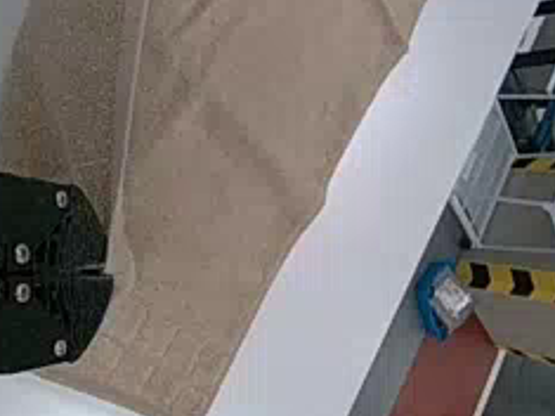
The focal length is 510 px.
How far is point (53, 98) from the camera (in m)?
0.29
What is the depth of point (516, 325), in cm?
250.0
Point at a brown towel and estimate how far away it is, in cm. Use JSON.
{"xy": [253, 76], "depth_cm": 37.8}
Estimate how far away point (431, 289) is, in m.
2.11
